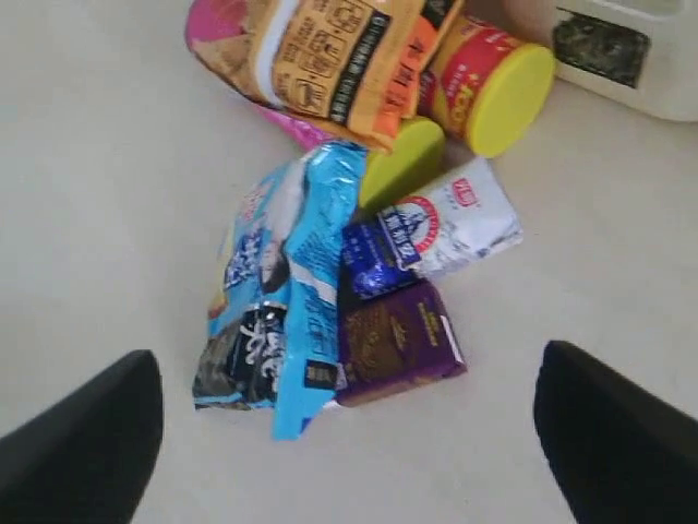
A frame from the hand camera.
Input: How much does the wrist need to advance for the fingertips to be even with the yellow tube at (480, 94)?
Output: about 0.206 m
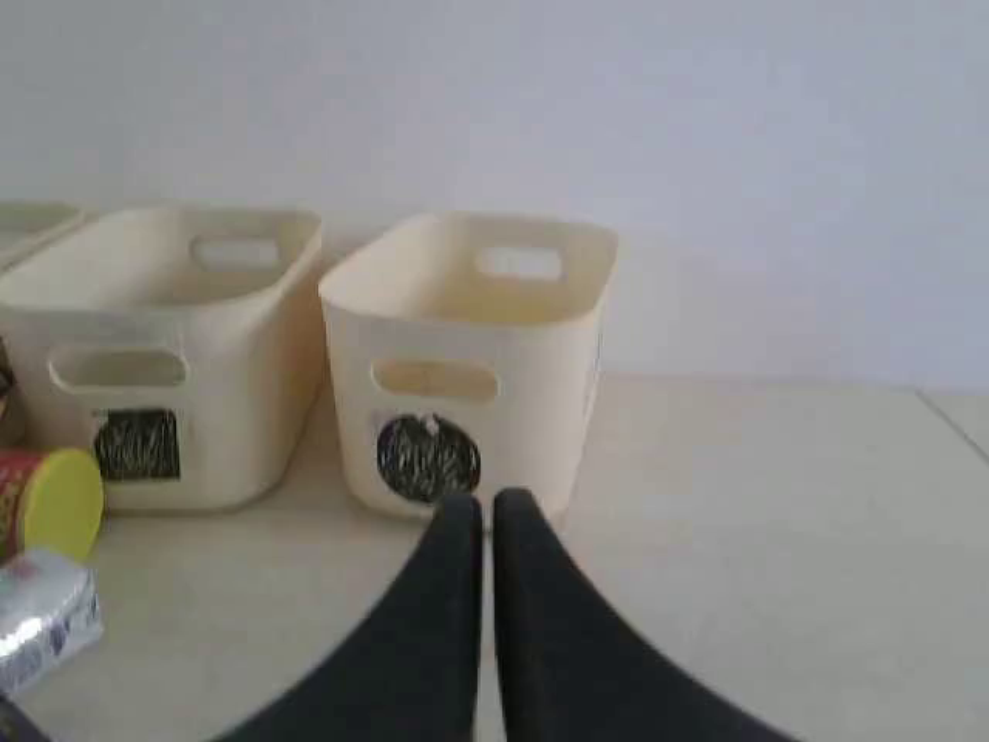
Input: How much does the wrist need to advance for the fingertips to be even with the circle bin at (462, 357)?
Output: about 0.306 m
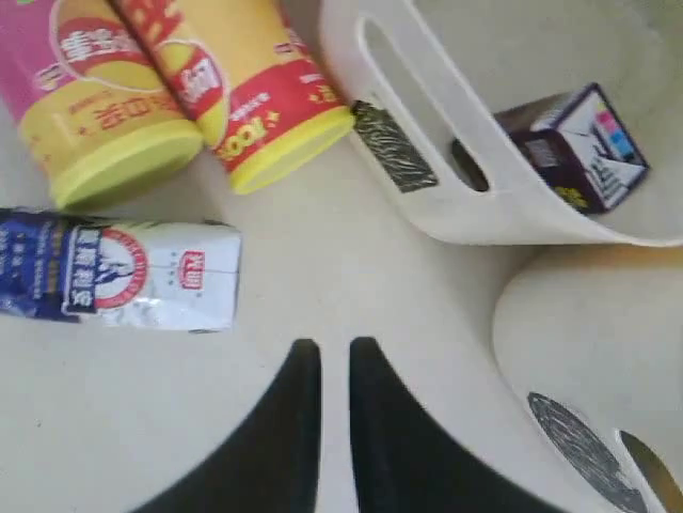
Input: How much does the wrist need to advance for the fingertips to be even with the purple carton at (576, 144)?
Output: about 0.128 m
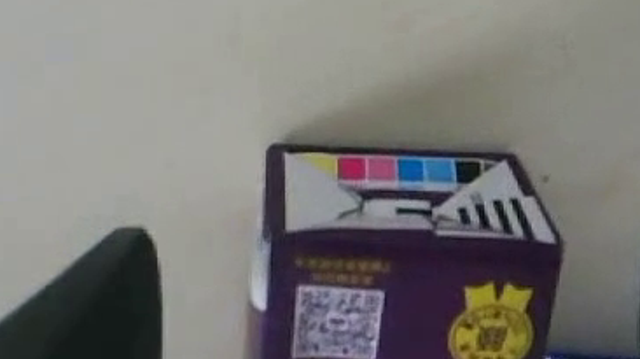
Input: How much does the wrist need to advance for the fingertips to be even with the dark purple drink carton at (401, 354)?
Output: about 0.013 m
